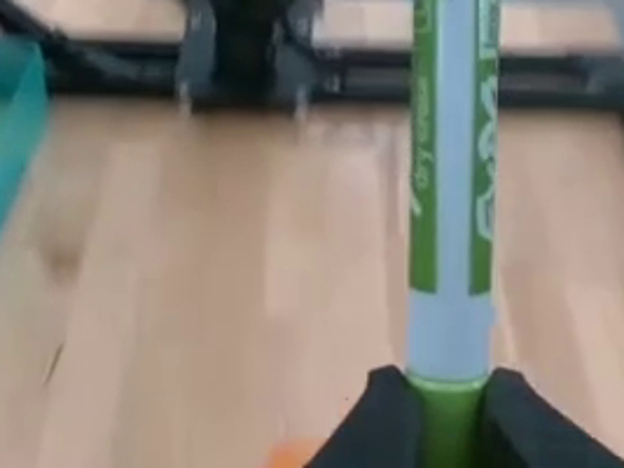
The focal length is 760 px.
Less than 1000 millimeters from the camera: is that where the point at (43, 422) is?
Answer: Yes.
How far does the camera sit from the point at (258, 450)?
Answer: Somewhere near 493 millimeters.
Determine whether the point at (562, 202) is positioned at a distance of less than 1000 millimeters from the camera.
Answer: Yes.
Give the depth of the point at (190, 363) relative to the camera.
Answer: 540 millimeters, roughly.
Between the point at (190, 363) and the point at (33, 80), what's the distance?
Answer: I get 295 millimeters.
Checking: how far is the point at (66, 232) from my camera right now?
Answer: Looks like 625 millimeters.
distance the point at (59, 54) and the point at (66, 232)
Answer: approx 186 millimeters
